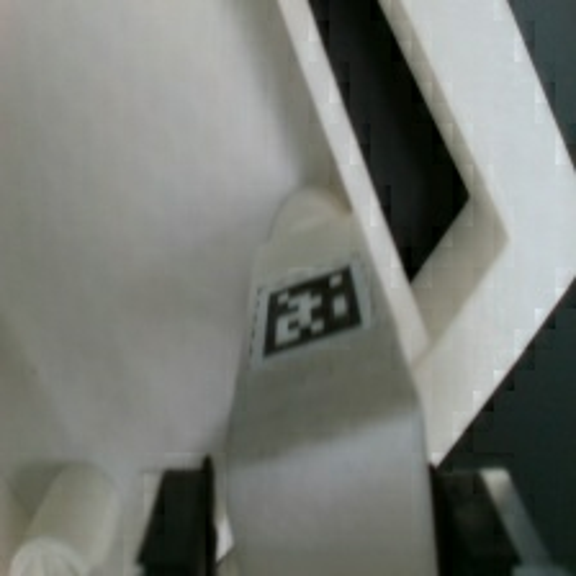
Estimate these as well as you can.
Camera-to-spot at pixel (417,217) range (centimeters)? Answer: About 14.0 cm
So how far away from us is the spot at pixel (37,201) in this picture (centimeters)? Answer: About 14.1 cm
the depth at the spot at pixel (533,520) (centimeters)? Answer: About 17.0 cm
Distance from camera: which is greater, the spot at pixel (379,55) or the spot at pixel (137,397)? Answer: The spot at pixel (137,397)
